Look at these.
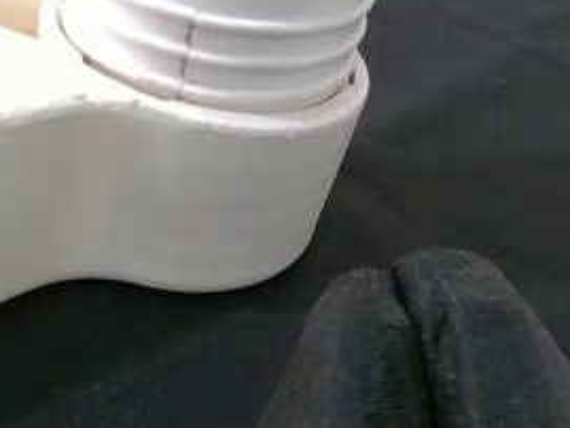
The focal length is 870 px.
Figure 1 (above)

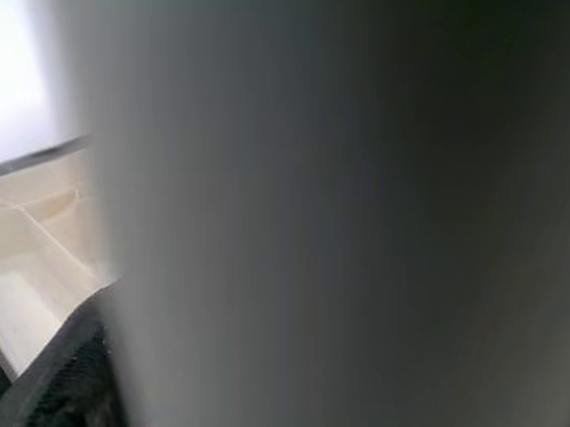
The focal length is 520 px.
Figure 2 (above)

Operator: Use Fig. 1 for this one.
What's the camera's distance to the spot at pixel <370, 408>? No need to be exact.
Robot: 7 centimetres
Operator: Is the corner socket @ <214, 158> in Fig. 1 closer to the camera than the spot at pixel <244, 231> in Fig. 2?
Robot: no
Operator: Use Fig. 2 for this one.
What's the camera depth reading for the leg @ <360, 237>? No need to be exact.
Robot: 4 centimetres
